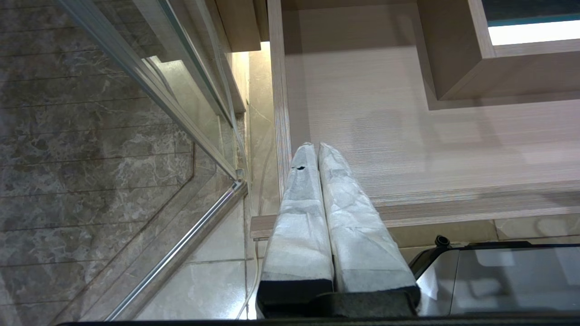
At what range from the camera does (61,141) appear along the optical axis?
69.6cm

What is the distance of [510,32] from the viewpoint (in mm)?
527

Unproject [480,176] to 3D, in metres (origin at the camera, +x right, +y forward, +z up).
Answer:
(0.290, 0.440, -0.009)

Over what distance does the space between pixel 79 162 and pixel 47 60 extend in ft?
0.98

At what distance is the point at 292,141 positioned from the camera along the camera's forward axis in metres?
0.46

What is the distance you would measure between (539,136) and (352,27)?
34.2 centimetres

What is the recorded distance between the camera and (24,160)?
687 mm

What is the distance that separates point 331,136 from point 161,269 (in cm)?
44.5

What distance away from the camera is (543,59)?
37.6cm

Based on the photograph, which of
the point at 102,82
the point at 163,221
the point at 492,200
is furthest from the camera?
the point at 102,82

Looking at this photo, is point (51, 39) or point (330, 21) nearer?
point (330, 21)

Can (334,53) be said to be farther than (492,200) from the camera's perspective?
Yes

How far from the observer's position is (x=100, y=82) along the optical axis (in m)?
0.73

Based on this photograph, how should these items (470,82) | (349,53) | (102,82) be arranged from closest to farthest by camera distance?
(470,82)
(349,53)
(102,82)

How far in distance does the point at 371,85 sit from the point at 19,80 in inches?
33.52

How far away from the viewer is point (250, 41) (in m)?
0.54

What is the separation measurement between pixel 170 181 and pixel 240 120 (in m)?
0.21

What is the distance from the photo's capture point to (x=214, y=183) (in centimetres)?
65.8

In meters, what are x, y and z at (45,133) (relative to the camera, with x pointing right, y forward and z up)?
(-0.574, 0.702, 0.088)

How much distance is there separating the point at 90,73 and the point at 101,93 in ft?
0.22

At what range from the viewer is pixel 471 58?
37.9 centimetres

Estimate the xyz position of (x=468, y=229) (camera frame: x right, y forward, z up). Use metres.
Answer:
(0.396, 0.644, -0.131)

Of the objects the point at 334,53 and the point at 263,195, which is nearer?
the point at 334,53
